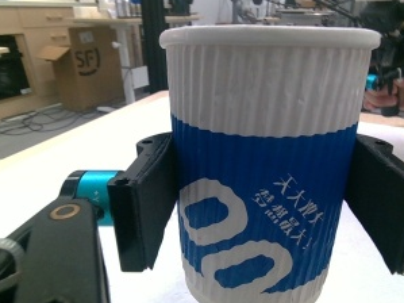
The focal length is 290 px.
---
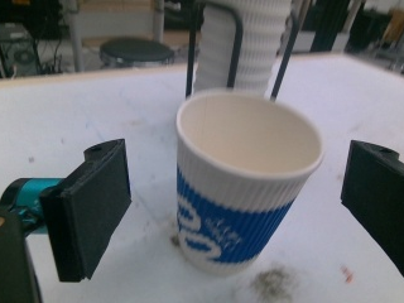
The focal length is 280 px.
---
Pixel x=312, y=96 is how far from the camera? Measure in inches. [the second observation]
17.1 inches
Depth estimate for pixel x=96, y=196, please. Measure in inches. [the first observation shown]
3.2 inches
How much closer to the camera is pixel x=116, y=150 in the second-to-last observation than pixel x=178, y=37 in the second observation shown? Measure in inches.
89.9 inches
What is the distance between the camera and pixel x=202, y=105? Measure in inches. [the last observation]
6.2 inches
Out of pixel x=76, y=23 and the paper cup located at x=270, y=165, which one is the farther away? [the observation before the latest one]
Pixel x=76, y=23
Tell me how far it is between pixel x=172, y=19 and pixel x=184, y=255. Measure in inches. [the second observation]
108.3 inches
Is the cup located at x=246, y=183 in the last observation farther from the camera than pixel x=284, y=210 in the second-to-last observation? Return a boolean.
True
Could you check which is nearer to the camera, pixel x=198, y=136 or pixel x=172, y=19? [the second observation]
Pixel x=198, y=136
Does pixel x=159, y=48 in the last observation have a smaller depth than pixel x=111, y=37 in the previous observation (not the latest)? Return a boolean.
True
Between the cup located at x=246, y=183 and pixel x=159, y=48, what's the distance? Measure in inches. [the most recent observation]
48.3 inches
